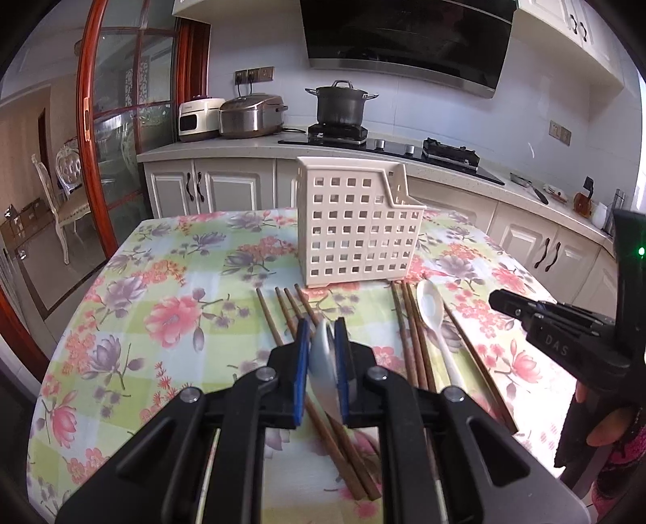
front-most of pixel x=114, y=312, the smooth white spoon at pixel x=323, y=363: The smooth white spoon at pixel x=323, y=363.
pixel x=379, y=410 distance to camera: 65 mm.
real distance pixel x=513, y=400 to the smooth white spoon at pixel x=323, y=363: 239 mm.
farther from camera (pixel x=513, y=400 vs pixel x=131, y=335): Pixel x=131, y=335.
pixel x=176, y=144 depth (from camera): 1035 mm.
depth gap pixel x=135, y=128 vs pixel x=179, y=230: 510 mm.
